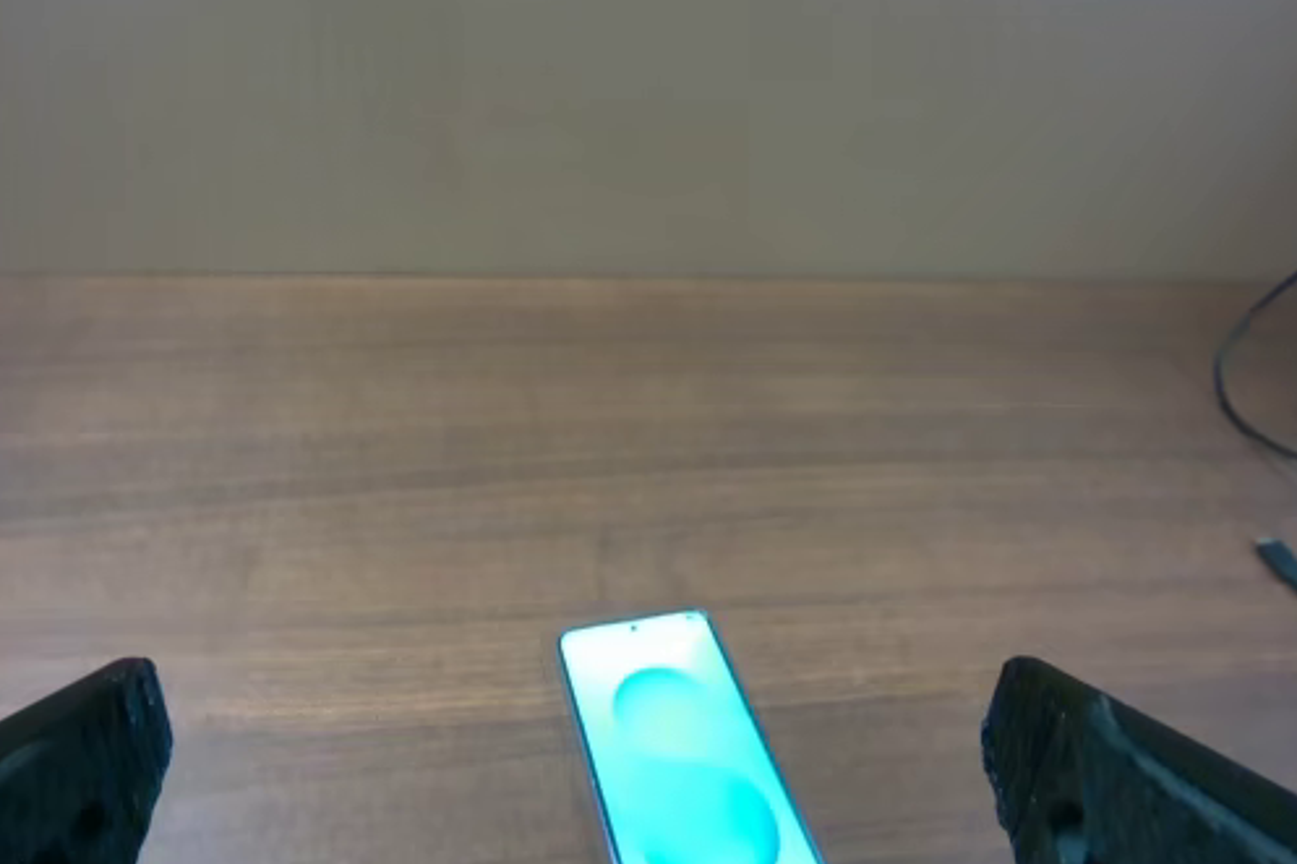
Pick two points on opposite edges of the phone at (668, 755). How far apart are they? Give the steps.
Actual size ≈ 6.8 cm
Edge pixels: (593, 775), (759, 732)
Apparent size = √((759 − 593)² + (775 − 732)²) = 171 px
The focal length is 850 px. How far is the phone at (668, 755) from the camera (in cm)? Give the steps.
Distance from the camera = focal length × actual size ÷ apparent size = 850 × 6.8 ÷ 171 = 33.8 cm
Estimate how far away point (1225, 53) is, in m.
0.614
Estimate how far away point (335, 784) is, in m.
0.311
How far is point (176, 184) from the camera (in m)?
0.578
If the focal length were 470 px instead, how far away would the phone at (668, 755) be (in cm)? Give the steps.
Distance from the camera = focal length × actual size ÷ apparent size = 470 × 6.8 ÷ 171 = 18.7 cm
